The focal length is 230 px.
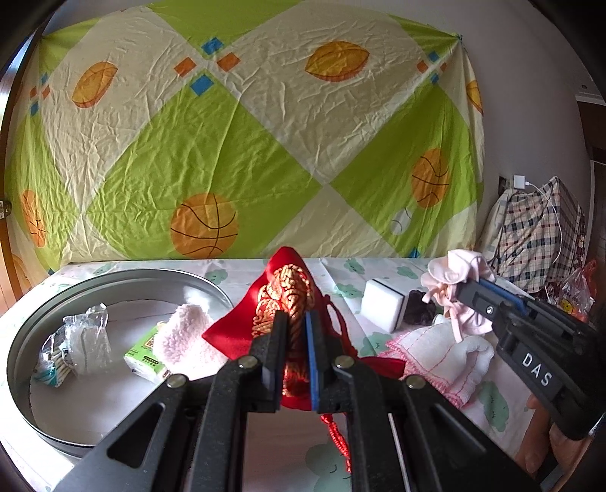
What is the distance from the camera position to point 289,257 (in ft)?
0.494

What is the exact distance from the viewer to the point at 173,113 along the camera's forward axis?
33.8cm

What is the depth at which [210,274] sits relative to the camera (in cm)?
43.0

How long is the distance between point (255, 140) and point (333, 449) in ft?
1.534

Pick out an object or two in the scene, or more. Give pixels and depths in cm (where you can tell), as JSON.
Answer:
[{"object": "round metal tin", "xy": [34, 337]}, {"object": "green-and-white packet", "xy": [146, 358], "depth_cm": 16.6}, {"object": "red embroidered pouch", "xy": [286, 299], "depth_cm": 12.4}, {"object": "fluffy pink cloth", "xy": [182, 337], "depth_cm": 16.8}, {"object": "dark scrunchie", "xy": [419, 312], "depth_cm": 28.8}, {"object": "white sponge block", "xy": [383, 305], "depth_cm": 27.9}]

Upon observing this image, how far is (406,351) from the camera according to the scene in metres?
0.225

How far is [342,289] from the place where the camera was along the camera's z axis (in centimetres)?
38.9

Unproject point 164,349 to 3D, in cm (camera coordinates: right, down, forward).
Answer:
(-10.7, 7.4, 15.6)

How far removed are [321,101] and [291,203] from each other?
227 mm

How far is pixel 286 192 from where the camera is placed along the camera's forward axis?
17.71 inches

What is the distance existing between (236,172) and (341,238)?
0.278m

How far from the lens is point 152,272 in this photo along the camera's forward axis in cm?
27.3

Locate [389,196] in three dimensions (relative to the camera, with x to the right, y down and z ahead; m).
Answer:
(0.222, -0.150, 0.509)

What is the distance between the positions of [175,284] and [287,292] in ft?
0.714

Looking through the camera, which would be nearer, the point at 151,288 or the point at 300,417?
the point at 300,417

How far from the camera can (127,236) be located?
0.411m

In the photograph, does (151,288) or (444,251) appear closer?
(151,288)

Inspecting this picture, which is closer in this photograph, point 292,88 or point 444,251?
point 292,88
